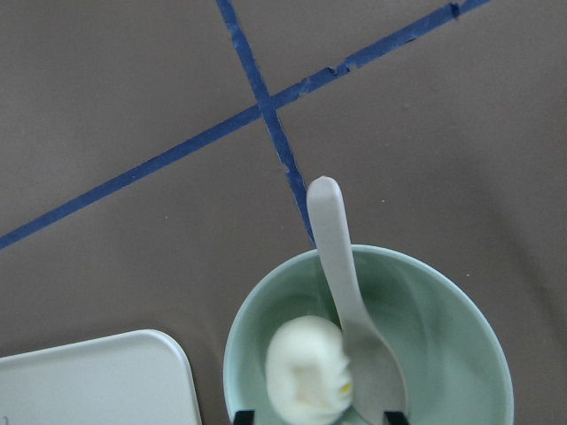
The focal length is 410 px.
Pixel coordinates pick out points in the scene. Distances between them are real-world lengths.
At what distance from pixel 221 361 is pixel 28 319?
0.17 m

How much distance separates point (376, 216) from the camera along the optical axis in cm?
25.1

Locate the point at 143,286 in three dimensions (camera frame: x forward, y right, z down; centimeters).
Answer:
(30.0, -10.3, 5.5)

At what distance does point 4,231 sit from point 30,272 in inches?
1.74

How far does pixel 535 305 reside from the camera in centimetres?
22.5

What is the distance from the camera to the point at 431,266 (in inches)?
9.50

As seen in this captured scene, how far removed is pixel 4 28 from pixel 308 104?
0.28m

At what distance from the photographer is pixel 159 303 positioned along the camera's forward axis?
0.970 ft

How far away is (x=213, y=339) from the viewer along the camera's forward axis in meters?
0.28

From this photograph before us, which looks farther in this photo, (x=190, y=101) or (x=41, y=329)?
(x=41, y=329)

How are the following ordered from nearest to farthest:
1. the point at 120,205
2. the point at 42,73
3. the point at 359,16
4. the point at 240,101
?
the point at 359,16 < the point at 240,101 < the point at 120,205 < the point at 42,73

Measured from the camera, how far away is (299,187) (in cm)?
26.6

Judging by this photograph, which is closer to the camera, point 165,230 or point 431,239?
point 431,239

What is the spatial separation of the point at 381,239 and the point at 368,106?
83mm

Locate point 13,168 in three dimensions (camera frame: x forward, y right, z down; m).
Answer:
(0.342, -0.227, -0.036)

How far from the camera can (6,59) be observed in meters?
0.35

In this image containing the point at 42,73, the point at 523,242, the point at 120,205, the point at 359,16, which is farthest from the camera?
the point at 42,73

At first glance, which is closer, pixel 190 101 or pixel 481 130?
pixel 481 130

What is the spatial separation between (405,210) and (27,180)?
299mm

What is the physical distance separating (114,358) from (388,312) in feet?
0.67

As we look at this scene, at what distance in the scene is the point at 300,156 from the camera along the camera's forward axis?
267 millimetres

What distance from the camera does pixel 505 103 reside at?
0.758 feet

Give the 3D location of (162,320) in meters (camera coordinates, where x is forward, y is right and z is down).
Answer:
(0.294, -0.088, 0.078)
